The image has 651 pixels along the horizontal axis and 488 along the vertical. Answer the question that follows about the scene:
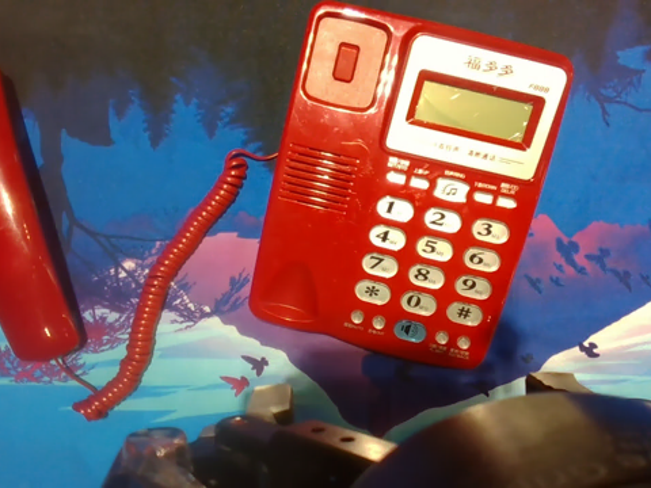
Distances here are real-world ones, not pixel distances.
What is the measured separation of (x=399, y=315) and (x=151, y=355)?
0.17 m

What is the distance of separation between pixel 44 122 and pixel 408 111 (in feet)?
0.81

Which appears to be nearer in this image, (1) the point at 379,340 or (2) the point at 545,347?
(1) the point at 379,340

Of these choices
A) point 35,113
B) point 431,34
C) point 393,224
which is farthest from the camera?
point 35,113

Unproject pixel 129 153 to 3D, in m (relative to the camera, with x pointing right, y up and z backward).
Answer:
(-0.136, 0.062, -0.421)

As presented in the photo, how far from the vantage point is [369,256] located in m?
0.39

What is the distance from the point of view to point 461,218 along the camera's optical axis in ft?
1.26

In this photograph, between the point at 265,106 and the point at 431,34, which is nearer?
the point at 431,34

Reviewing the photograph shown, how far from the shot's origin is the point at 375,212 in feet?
1.26

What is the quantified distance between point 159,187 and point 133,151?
1.21 inches

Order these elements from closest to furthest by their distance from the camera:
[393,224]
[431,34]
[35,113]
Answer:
[431,34] → [393,224] → [35,113]

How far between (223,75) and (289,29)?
0.06 m

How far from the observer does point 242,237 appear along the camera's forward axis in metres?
0.42

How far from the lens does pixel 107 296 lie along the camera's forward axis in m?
0.42

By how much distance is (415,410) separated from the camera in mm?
432

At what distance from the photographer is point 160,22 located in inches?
16.47

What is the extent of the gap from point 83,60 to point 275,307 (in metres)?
0.21

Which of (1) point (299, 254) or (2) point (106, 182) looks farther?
(2) point (106, 182)

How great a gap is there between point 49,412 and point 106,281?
10.0cm

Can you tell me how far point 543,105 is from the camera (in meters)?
0.37

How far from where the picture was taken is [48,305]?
15.33 inches

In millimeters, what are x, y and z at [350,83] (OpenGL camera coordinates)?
(15, 99, -379)

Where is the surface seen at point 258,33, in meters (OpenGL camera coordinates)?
(-0.046, 0.145, -0.421)
